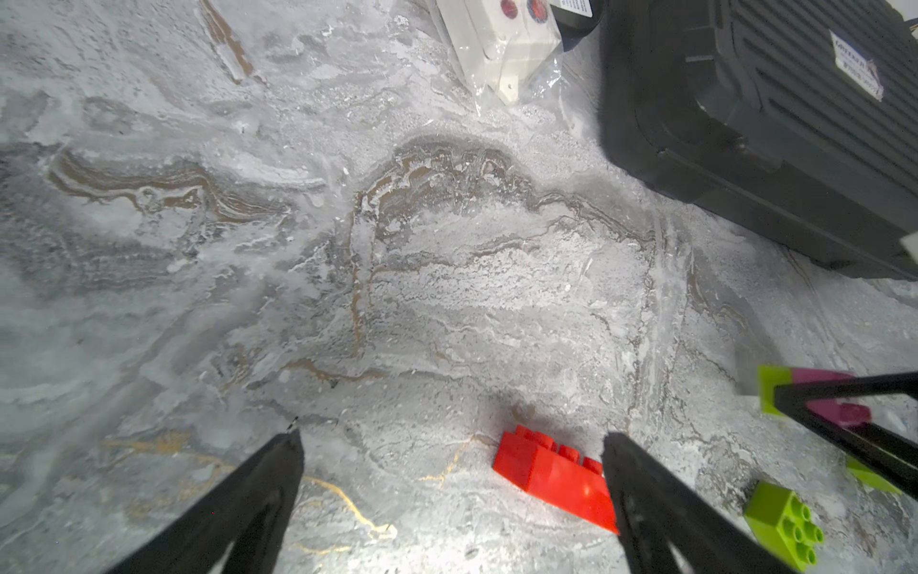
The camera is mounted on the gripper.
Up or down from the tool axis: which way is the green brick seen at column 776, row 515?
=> It's down in the gripper's frame.
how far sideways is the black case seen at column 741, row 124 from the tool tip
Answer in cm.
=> 17.1 cm right or so.
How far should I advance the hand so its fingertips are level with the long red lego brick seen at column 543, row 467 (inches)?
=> Roughly 1.2 in ahead of the tips.
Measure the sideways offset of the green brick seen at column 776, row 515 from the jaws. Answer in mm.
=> 214 mm right, roughly.
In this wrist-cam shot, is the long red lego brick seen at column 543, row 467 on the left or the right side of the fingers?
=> Hmm, right.
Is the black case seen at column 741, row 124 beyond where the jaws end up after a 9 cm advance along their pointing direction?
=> Yes
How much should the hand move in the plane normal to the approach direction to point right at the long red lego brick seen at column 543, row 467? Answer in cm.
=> You'd move 4.1 cm right and 5.1 cm down.
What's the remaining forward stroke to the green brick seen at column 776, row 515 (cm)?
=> The green brick seen at column 776, row 515: 5.9 cm.
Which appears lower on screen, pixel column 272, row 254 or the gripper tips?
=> In the image, the gripper tips appear lower than pixel column 272, row 254.
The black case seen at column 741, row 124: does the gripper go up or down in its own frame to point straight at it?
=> Move the gripper up.
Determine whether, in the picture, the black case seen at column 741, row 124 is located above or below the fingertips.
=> The black case seen at column 741, row 124 appears above the fingertips in the picture.
